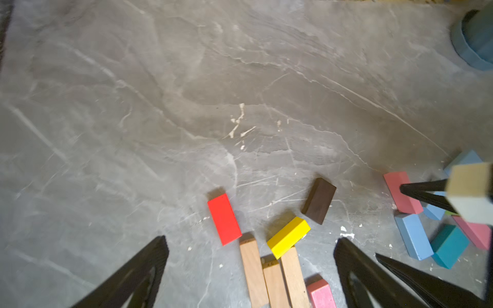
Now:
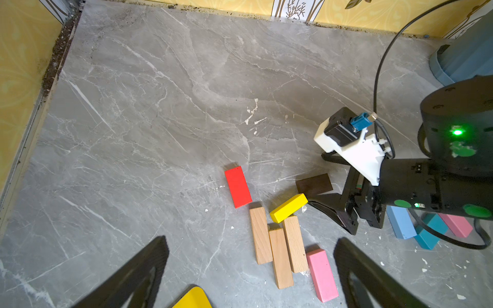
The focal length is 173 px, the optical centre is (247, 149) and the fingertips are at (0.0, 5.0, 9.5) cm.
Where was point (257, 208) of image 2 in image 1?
[249, 243]
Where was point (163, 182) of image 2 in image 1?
[136, 220]
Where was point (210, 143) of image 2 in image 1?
[189, 166]
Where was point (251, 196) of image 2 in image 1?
[240, 227]
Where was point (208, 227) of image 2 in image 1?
[193, 269]
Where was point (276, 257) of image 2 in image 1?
[273, 297]
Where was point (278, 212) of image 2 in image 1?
[276, 246]
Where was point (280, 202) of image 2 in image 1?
[275, 229]
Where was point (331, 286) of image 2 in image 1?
out of view
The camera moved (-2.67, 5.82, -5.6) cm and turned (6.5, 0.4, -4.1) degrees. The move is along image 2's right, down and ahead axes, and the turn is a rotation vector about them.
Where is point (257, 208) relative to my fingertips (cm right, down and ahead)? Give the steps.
In image 1: (249, 243)
Lens distortion: small
With the camera's turn undone = (249, 243) rotated by (-6.5, -0.4, 4.1) degrees = (240, 270)
Shift in y = 270 - 208 = 62 px
Pixels from centre = 270 - 149 = 121 px
Depth = (focal length × move down - pixels from centre × move ahead) / shift = (173 × 5.82 - 121 × (-5.6)) / 62 = (1006.86 - (-677.6)) / 62 = 1684.46 / 62 = 27.2 cm
Right of the camera ≈ 1.6 cm
Down from the camera ≈ 8.9 cm
From the fingertips = (right, down, depth) - fingertips = (1.6, 8.9, 27.2) - (0.0, 5.0, 9.5) = (1.6, 3.9, 17.7) cm
If I closed now, would that point be between the fingertips? no
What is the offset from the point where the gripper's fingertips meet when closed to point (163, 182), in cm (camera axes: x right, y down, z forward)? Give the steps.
In image 1: (136, 220)
Lens distortion: small
With the camera's turn undone = (136, 220) rotated by (-6.5, -0.4, 4.1) degrees = (123, 236)
Shift in y = 236 - 182 = 54 px
Pixels from centre = 236 - 149 = 87 px
Depth = (focal length × move down - pixels from centre × move ahead) / shift = (173 × 5.82 - 87 × (-5.6)) / 54 = (1006.86 - (-487.2)) / 54 = 1494.06 / 54 = 27.7 cm
Right of the camera ≈ -13.6 cm
Down from the camera ≈ 5.0 cm
From the fingertips = (right, down, depth) - fingertips = (-13.6, 5.0, 27.7) - (0.0, 5.0, 9.5) = (-13.6, 0.0, 18.2) cm
If I closed now, would that point be between the fingertips? no
